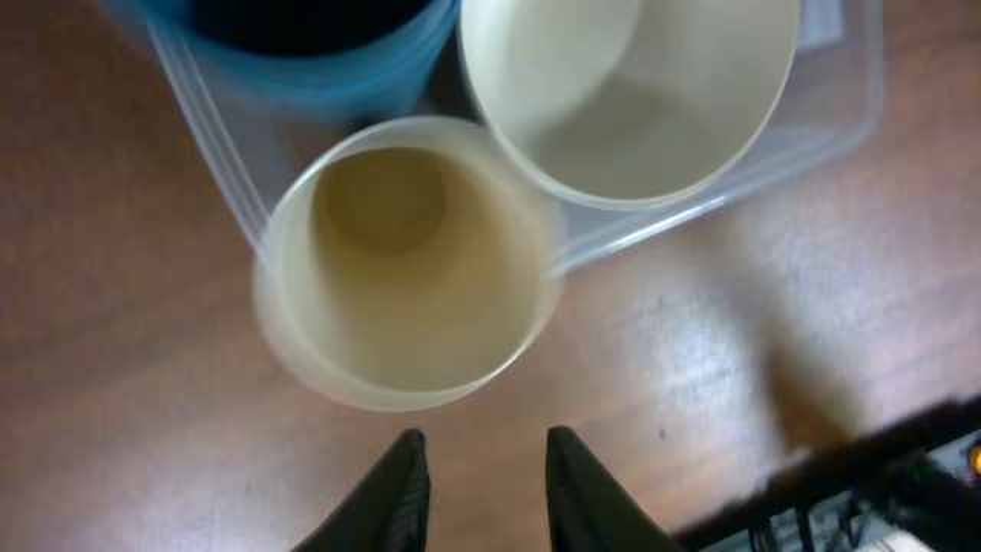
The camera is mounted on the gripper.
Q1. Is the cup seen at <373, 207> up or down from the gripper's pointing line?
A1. down

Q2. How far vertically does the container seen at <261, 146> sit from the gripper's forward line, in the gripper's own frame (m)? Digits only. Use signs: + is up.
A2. 0.011

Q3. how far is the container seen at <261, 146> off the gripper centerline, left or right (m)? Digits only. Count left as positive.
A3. 0.140

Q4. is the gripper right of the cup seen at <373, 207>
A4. yes

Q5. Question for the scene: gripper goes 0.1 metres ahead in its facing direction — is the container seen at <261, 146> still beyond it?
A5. yes

